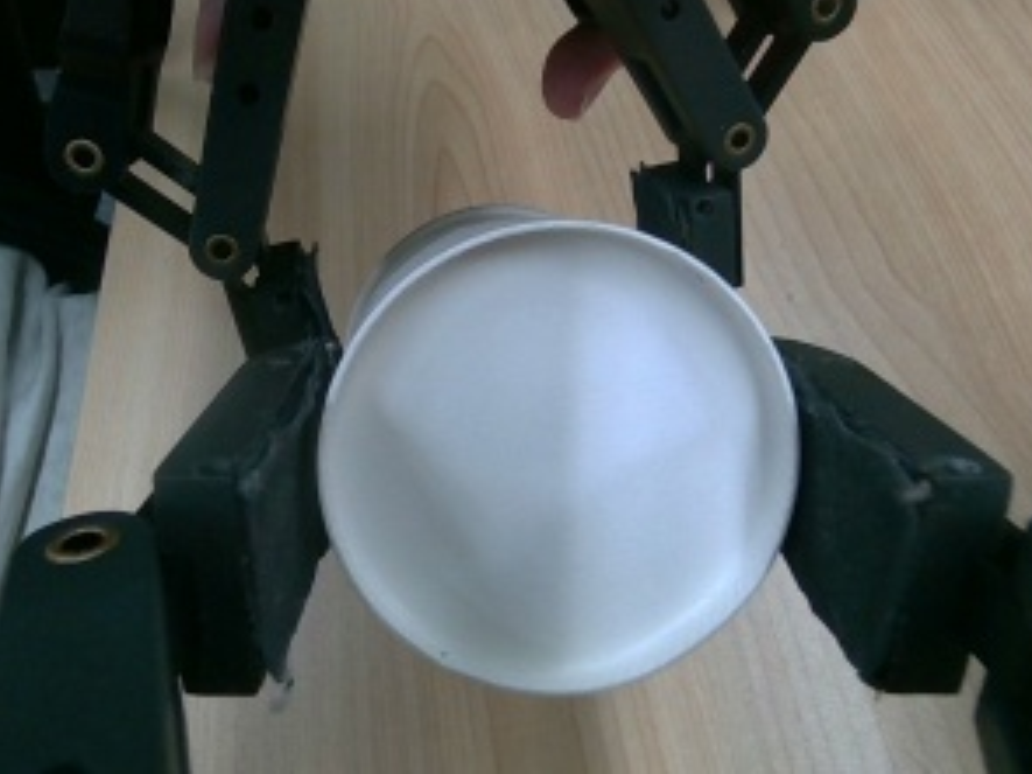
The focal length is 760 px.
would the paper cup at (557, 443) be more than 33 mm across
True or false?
True.
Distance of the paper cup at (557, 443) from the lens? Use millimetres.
83 mm.
